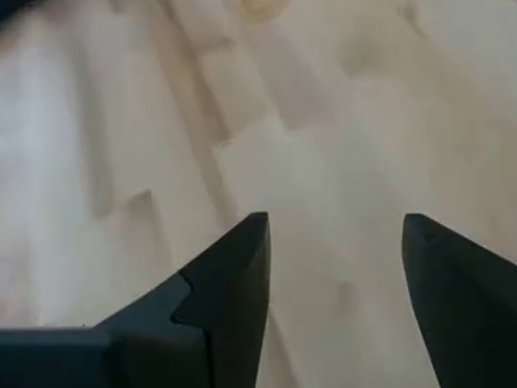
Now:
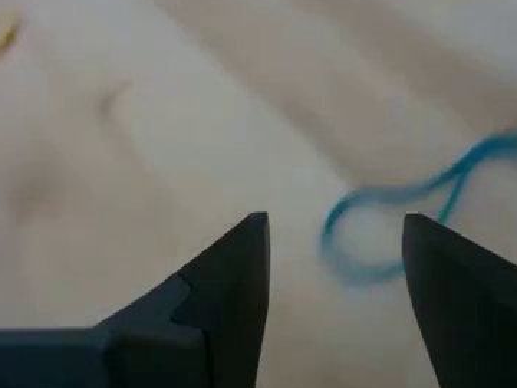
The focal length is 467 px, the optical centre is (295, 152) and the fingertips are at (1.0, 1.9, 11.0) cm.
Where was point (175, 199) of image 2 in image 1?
[458, 72]
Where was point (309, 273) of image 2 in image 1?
out of view
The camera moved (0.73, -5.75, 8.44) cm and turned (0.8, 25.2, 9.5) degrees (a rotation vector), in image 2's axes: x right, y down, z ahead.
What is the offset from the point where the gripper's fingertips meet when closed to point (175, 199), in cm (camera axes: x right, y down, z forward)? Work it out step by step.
In image 1: (458, 72)
Lens distortion: small
Without the rotation = (458, 72) rotated by (-0.8, -25.2, -9.5) degrees = (233, 74)
Shift in y = 74 − 199 = -125 px
Pixels from centre = 74 − 152 = -78 px
Depth = (focal length × move down − pixels from centre × move ahead) / shift = (467 × (-5.75) − (-78) × 8.44) / (-125) = (-2685.25 − (-658.32)) / (-125) = -2026.93 / (-125) = 16.2 cm
Right of the camera = (x − centre x) × depth / focal length = (175 − 295) × 16.2 / 467 = -4.2 cm
Down from the camera = (y − centre y) × depth / focal length = (199 − 152) × 16.2 / 467 = 1.6 cm
Offset = (right, down, depth) − fingertips = (-4.2, 1.6, 16.2) − (1.0, 1.9, 11.0) = (-5.2, -0.3, 5.2) cm
Would closing now pinch that exact spot? no
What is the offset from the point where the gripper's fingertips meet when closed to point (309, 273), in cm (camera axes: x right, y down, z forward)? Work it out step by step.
In image 1: out of view, so can't triangulate
Estimated depth ≈ 14.6 cm
Right of the camera = (x − centre x) × depth / focal length = (309 − 295) × 14.6 / 467 = 0.4 cm
Down from the camera = (y − centre y) × depth / focal length = (273 − 152) × 14.6 / 467 = 3.8 cm
Offset = (right, down, depth) − fingertips = (0.4, 3.8, 14.6) − (1.0, 1.9, 11.0) = (-0.6, 1.9, 3.6) cm
Would closing now pinch that exact spot? no
